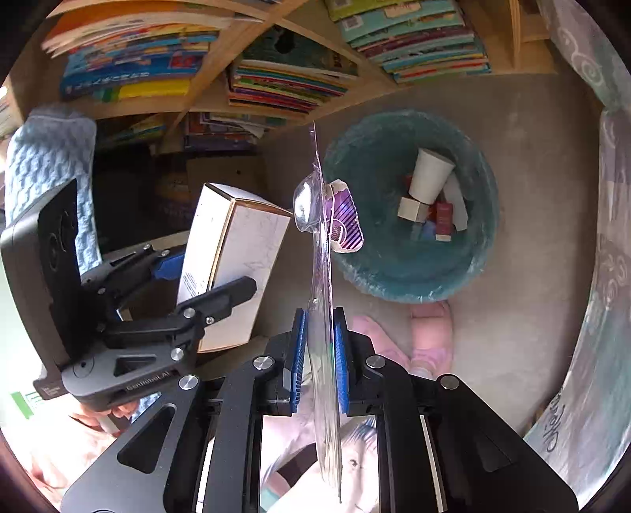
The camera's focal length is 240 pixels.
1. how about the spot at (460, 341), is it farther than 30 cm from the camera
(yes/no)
yes
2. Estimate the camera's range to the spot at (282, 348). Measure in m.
roughly 0.088 m
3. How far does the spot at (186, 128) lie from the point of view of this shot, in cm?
roughly 51.9 cm
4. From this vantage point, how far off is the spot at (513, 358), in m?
roughly 0.384 m
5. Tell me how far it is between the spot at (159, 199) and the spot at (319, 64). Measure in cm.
roughly 54.5 cm
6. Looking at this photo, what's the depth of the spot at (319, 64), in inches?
roughly 15.9 in
